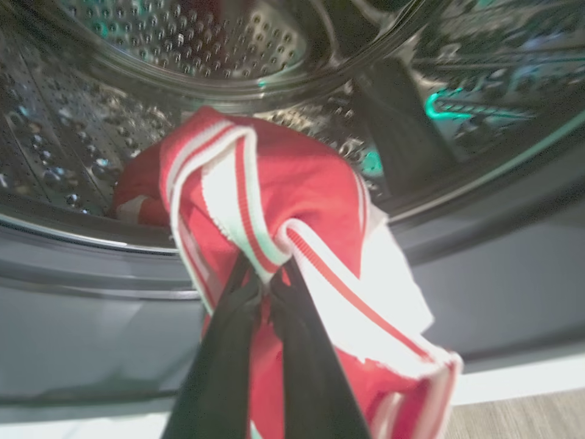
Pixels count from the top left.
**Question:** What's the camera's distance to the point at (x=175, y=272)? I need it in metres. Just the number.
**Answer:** 0.204

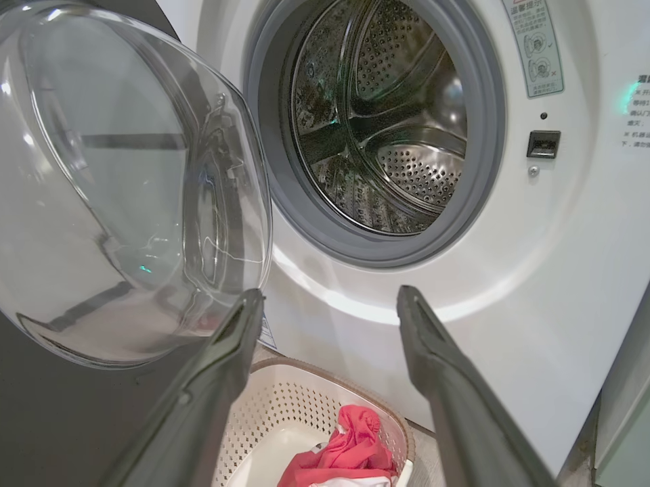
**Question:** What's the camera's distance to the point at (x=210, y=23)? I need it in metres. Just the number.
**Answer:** 0.395

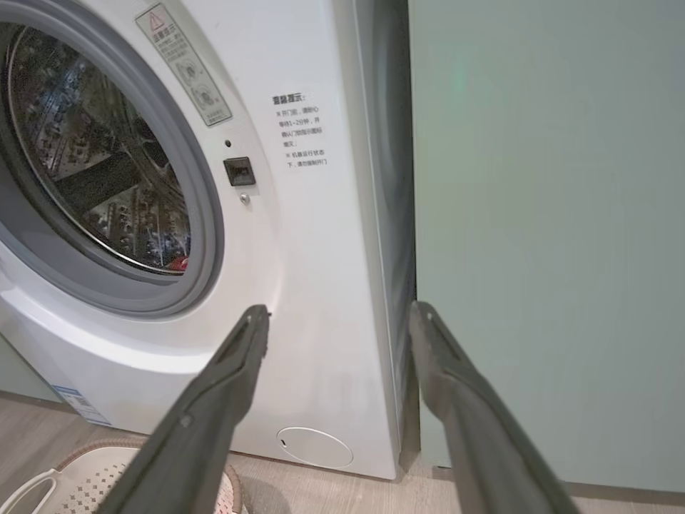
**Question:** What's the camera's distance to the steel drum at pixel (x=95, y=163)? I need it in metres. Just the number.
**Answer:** 0.581

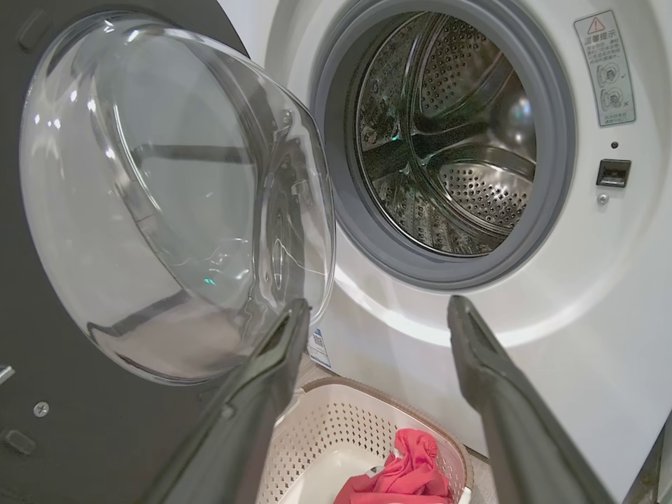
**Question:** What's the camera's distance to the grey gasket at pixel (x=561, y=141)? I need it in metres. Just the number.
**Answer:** 0.274

